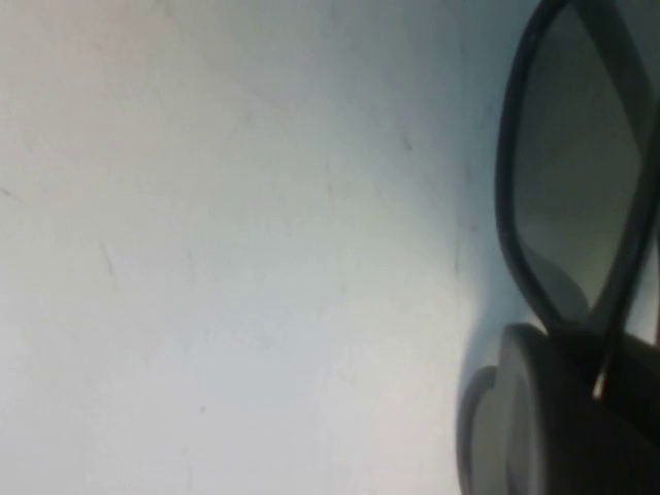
Query: Let me know the depth of the spot at pixel (402, 408). (Unit: metres)
Result: It's 0.151 m away.
Query: Camera distance of the spot at pixel (48, 386)? (Unit: metres)
Result: Estimated at 0.158 m.
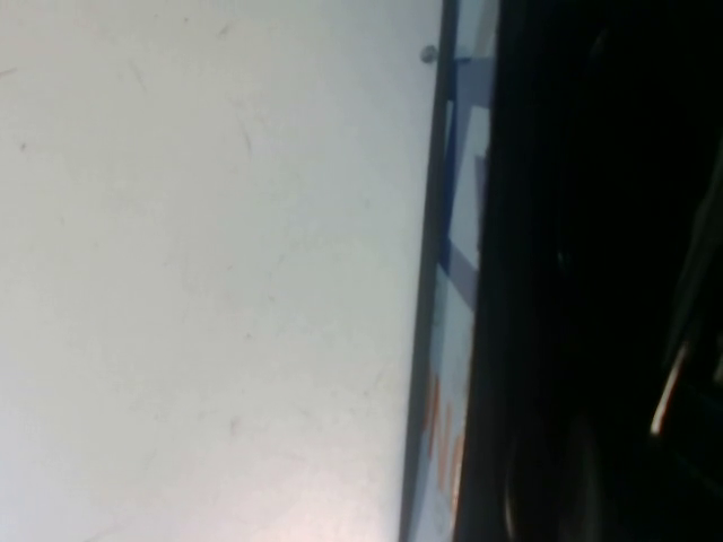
Query: Let me know the depth of the spot at pixel (414, 69). (Unit: metres)
Result: It's 0.132 m away.
Query: Camera distance of the spot at pixel (272, 519)? (Unit: metres)
Result: Estimated at 0.157 m.
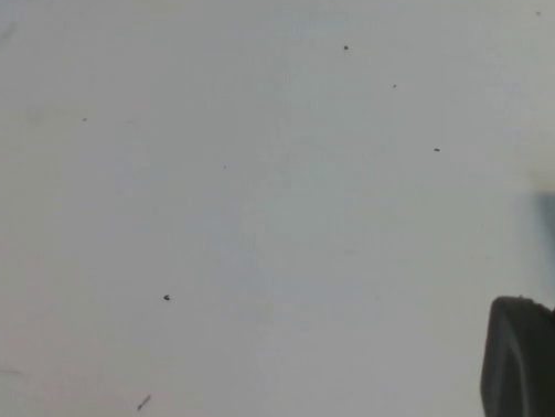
Query: Let me know the depth of the spot at pixel (411, 65). (Unit: metres)
Result: It's 0.410 m away.
Query: Camera distance of the spot at pixel (478, 35)? (Unit: metres)
Result: Estimated at 0.435 m.
